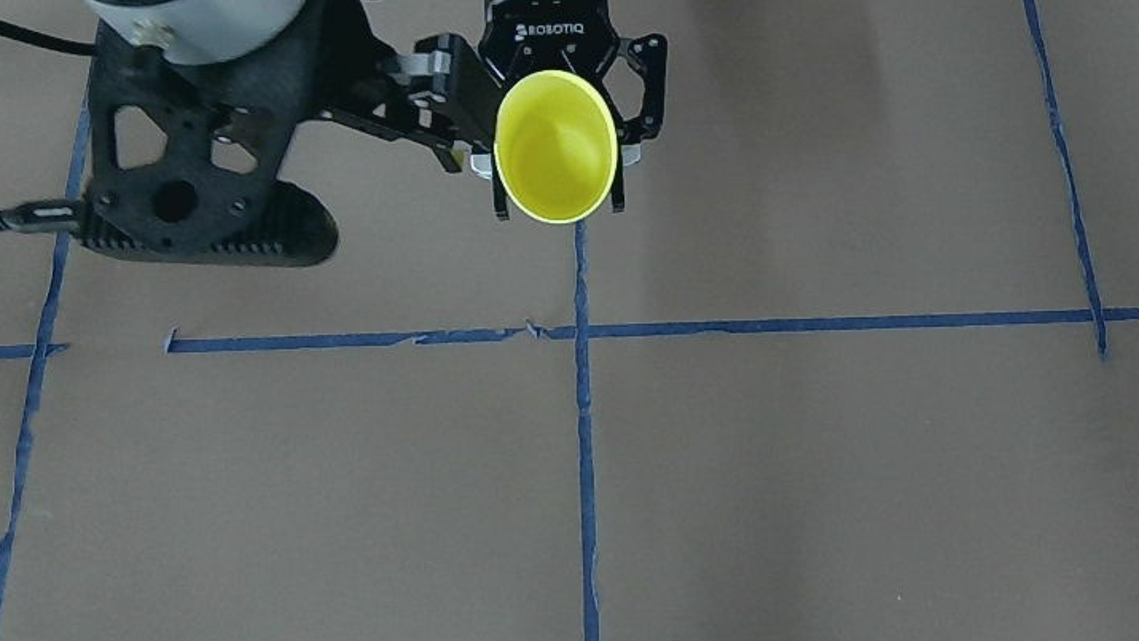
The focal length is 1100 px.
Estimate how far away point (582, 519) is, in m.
0.779
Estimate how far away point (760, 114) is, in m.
0.919
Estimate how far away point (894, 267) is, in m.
0.871
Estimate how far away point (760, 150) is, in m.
0.902
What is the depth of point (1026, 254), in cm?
87.9
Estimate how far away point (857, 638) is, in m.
0.754
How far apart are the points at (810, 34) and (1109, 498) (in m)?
0.439
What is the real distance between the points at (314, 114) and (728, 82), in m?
0.553
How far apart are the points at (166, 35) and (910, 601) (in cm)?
62.7
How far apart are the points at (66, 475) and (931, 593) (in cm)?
61.4
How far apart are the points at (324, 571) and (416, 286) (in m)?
0.213
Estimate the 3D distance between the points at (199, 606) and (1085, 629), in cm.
60.6
